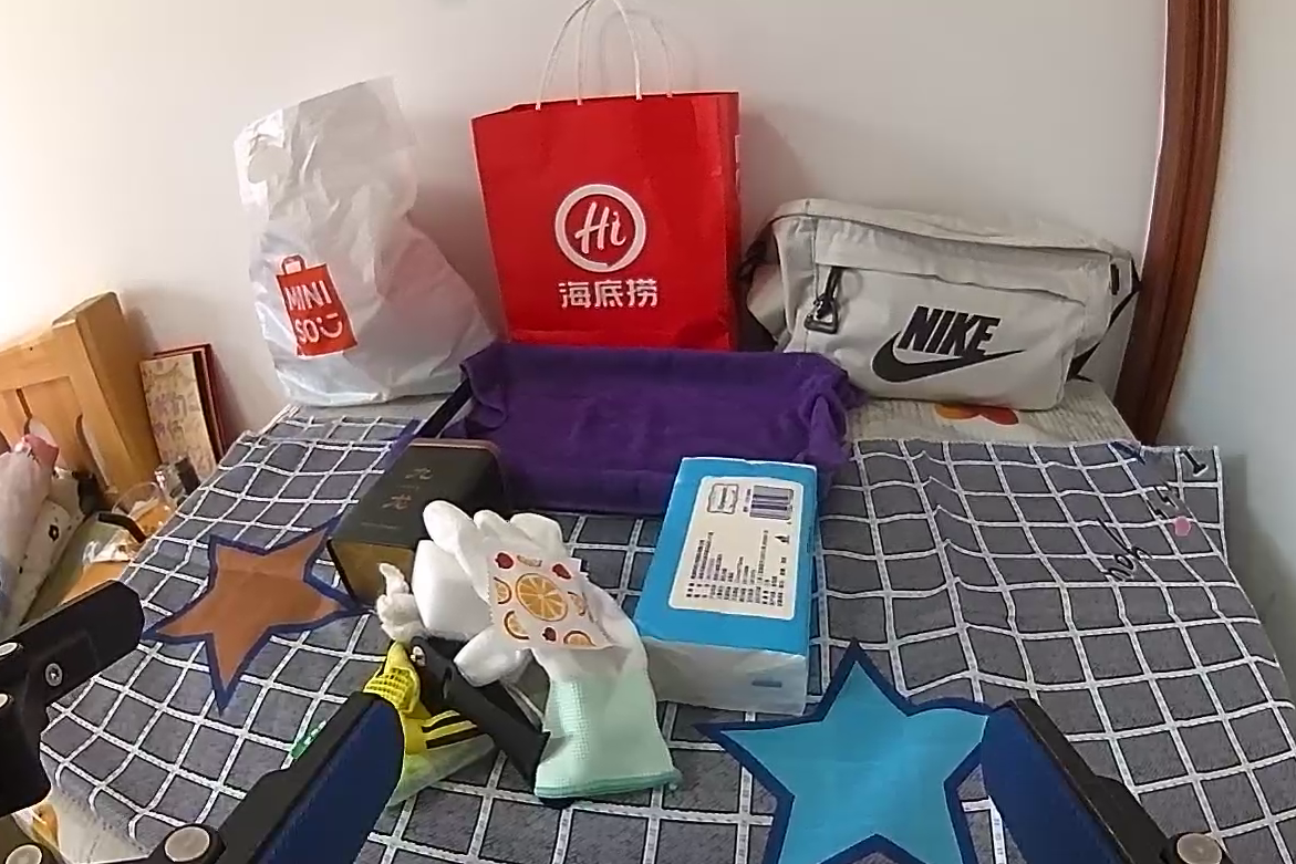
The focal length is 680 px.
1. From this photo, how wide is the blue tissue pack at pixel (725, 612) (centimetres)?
8.9 cm
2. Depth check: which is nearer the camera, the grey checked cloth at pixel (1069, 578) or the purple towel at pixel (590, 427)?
the grey checked cloth
